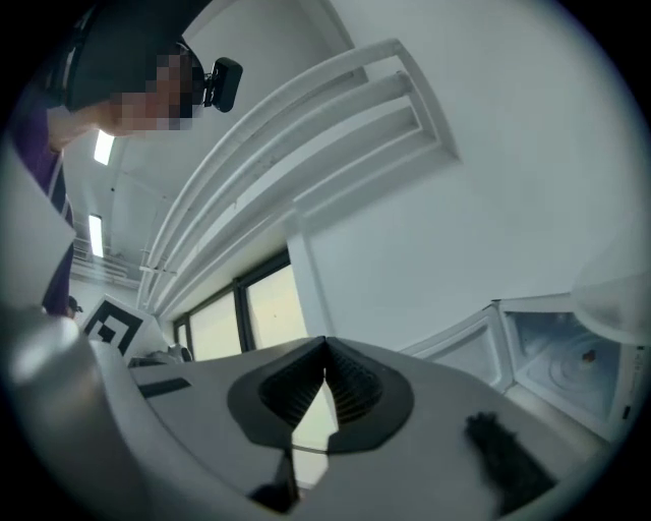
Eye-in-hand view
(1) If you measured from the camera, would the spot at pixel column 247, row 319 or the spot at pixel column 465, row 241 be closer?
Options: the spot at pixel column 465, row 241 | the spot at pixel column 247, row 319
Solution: the spot at pixel column 465, row 241
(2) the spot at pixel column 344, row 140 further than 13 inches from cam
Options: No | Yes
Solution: Yes
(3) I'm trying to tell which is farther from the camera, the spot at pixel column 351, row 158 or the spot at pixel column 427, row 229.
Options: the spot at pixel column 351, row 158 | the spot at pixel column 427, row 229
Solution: the spot at pixel column 351, row 158
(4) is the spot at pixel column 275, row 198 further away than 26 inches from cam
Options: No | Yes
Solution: Yes
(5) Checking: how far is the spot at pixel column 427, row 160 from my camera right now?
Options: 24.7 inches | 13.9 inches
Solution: 24.7 inches
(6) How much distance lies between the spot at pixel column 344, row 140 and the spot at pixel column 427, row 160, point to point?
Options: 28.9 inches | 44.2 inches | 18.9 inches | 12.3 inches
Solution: 18.9 inches
